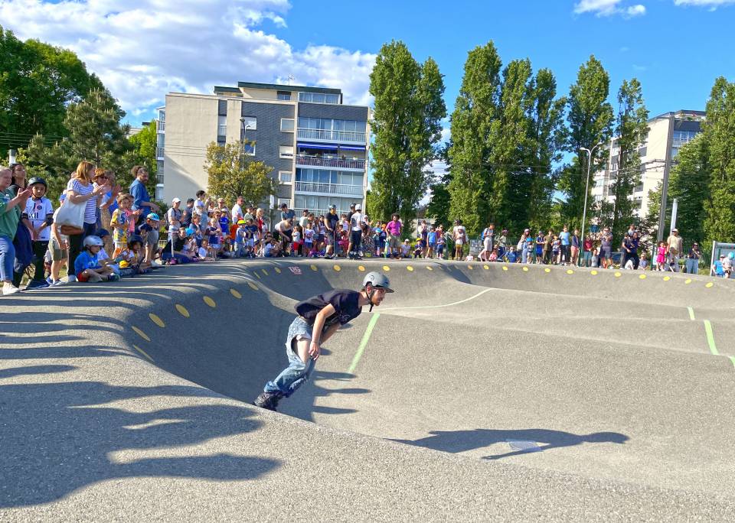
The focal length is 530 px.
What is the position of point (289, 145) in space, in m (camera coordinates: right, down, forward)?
(-7.88, -11.65, 52.75)

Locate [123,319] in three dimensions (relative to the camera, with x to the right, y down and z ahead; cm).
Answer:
(-289, 70, 623)

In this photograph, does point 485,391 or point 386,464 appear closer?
point 386,464

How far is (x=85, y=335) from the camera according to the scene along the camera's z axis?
17.6ft

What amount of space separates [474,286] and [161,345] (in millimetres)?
11574

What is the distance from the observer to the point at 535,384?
23.9 ft

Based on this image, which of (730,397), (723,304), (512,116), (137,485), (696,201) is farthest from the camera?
(696,201)

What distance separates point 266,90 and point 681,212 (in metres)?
47.6

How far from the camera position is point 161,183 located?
210 ft

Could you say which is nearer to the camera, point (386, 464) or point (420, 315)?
point (386, 464)

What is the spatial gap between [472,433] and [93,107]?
107 ft

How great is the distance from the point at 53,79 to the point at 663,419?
43.0 metres

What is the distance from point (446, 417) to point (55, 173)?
3413 cm

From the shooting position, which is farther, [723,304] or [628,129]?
[628,129]

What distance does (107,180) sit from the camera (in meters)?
9.31

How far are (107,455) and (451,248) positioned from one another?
2612 centimetres

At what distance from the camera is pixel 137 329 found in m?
6.22

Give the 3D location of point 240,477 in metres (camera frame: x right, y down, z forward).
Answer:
(-0.71, 1.22, 2.96)

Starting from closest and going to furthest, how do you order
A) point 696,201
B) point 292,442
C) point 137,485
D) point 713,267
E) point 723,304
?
point 137,485, point 292,442, point 723,304, point 713,267, point 696,201

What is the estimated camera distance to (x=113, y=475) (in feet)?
9.55

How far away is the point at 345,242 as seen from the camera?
68.5 feet

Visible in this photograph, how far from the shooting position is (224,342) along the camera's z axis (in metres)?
7.76

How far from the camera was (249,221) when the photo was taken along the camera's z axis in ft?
58.7
